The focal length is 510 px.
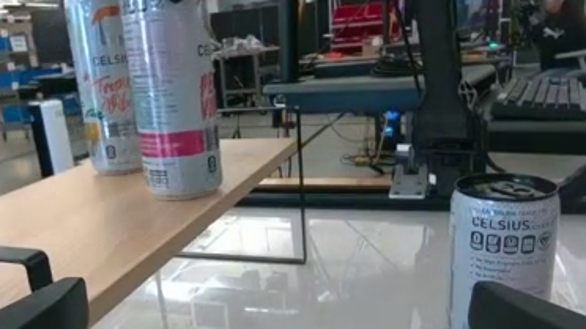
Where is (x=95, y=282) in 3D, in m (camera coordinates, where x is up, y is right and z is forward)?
(-0.057, -0.096, 0.234)

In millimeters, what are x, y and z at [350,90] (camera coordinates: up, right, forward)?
(130, 100, 949)

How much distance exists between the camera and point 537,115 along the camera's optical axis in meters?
1.01

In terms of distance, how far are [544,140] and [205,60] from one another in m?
0.77

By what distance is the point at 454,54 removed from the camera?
0.64m

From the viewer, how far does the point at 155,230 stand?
30.1cm

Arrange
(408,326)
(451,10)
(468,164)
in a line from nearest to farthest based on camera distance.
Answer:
1. (408,326)
2. (451,10)
3. (468,164)

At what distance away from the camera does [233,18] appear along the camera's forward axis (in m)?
4.12

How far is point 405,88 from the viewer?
89.7 cm

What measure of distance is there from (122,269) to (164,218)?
0.08 metres

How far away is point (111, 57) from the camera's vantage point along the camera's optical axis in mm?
418

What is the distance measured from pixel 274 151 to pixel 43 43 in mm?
3833

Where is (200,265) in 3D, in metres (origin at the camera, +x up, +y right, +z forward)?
(-0.124, -0.114, 0.612)

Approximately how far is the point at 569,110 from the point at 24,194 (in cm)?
94.0

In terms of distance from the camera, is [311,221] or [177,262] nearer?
[177,262]

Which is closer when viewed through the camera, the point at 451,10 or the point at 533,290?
the point at 533,290

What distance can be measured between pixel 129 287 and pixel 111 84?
0.23 m

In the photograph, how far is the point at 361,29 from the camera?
3.97m

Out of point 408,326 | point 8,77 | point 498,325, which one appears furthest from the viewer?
point 8,77

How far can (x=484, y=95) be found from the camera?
80.2cm

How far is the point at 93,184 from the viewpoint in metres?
0.42

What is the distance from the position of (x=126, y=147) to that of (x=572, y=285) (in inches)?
17.62
